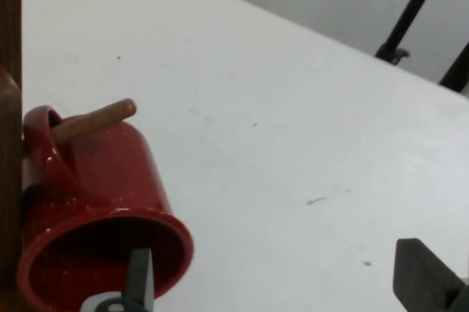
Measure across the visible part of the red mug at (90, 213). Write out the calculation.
Actual size ~ 8.4 cm
Edges: (22, 210), (176, 218)
Size in the image = sqrt((176 - 22)**2 + (218 - 210)**2) = 154 px
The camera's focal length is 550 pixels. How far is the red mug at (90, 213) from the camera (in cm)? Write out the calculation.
Distance from the camera = focal length * actual size / size in the image = 550 * 8.4 / 154 = 30.0 cm
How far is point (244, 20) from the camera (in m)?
0.642
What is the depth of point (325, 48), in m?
0.644
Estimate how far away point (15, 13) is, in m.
0.207
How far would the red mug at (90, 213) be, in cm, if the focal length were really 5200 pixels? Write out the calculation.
Distance from the camera = focal length * actual size / size in the image = 5200 * 8.4 / 154 = 283.6 cm
